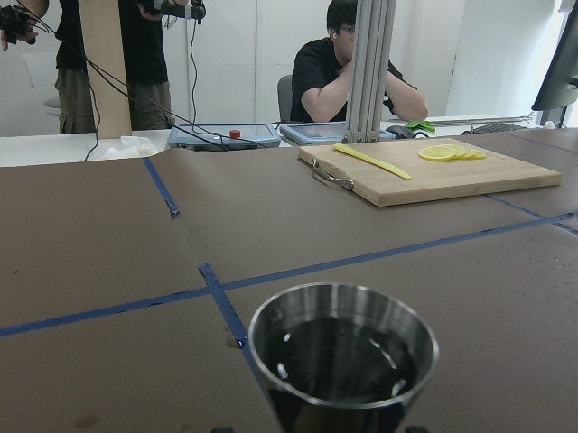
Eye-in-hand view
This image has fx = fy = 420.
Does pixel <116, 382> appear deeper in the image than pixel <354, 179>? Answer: Nope.
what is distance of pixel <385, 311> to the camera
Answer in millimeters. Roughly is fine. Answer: 224
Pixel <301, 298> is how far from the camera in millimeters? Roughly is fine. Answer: 229
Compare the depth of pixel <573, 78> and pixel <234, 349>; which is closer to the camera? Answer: pixel <234, 349>
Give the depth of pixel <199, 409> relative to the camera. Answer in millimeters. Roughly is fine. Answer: 227
